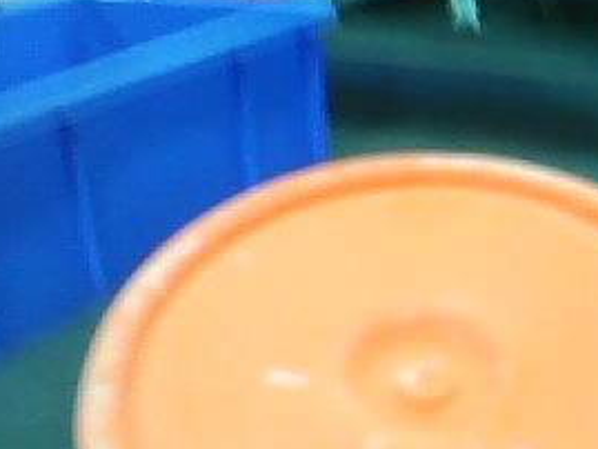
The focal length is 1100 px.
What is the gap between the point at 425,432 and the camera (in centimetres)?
7.6

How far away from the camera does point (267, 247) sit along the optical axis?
90 millimetres

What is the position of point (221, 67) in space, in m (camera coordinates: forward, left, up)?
(0.921, 0.064, 0.130)

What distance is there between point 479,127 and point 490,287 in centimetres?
106.5

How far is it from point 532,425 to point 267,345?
0.020 m

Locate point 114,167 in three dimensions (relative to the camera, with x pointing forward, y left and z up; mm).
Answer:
(846, 138, 43)

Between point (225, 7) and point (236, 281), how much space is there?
1.010m

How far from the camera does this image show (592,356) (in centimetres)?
7.9

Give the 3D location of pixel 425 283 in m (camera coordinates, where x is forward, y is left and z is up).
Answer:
(0.086, -0.010, -0.005)

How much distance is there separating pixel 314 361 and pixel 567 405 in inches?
0.73

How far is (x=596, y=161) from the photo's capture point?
104.6 centimetres

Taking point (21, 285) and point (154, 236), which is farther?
point (154, 236)

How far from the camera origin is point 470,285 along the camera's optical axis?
85 mm

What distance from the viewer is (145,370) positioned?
0.271 feet

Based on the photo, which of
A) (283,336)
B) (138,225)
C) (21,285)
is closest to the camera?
(283,336)

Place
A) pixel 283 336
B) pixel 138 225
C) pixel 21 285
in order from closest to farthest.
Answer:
pixel 283 336, pixel 21 285, pixel 138 225

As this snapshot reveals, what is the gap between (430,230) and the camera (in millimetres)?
90

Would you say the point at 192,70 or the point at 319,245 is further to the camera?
the point at 192,70

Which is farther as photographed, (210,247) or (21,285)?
(21,285)

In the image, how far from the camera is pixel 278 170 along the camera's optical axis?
39.76 inches

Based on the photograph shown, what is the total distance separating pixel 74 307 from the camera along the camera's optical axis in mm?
845

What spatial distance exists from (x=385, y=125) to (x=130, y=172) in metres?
0.406
